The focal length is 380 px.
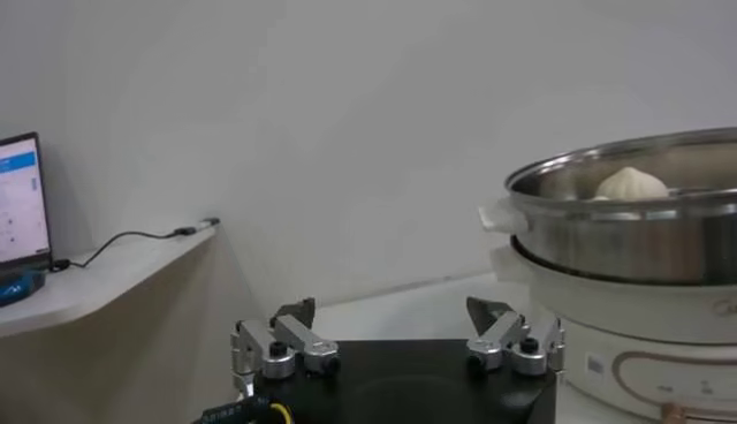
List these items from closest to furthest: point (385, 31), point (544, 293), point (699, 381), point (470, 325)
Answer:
point (699, 381), point (544, 293), point (470, 325), point (385, 31)

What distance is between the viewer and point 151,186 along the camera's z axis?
72.9 centimetres

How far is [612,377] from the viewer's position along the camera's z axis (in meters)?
0.346

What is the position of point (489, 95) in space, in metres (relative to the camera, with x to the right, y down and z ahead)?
(0.206, -0.210, 0.658)

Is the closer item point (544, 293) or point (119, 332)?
point (544, 293)

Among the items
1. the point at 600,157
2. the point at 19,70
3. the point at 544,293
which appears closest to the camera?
the point at 544,293

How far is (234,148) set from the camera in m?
0.704

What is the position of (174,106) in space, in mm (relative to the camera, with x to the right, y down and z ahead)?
(-365, -201, 693)

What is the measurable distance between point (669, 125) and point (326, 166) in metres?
0.609

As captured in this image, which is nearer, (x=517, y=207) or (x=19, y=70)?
(x=517, y=207)

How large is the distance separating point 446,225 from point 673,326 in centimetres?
43.3

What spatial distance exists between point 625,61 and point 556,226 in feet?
1.541

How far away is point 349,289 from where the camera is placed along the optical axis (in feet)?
2.483

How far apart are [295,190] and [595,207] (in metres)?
0.525

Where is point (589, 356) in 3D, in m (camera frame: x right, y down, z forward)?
(0.209, 0.135, 0.361)

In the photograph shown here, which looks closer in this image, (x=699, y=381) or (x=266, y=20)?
(x=699, y=381)

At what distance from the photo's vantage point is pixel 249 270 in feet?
2.486

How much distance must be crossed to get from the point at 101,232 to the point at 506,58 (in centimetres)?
83.7

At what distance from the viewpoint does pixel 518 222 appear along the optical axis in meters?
0.391

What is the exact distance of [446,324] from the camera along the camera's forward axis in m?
0.594

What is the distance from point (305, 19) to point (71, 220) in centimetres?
60.9

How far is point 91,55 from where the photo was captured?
0.680 m

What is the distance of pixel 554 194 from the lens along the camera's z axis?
1.647 ft
